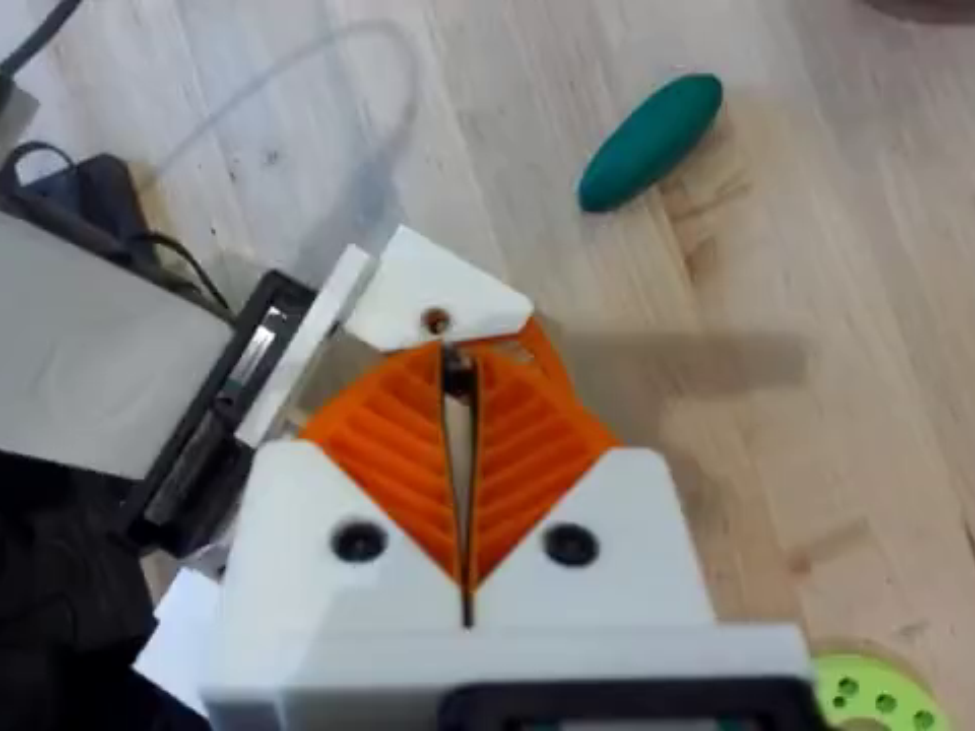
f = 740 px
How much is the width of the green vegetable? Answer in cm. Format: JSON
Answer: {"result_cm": 3.5}
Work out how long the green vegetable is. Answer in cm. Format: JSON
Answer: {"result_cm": 9.3}
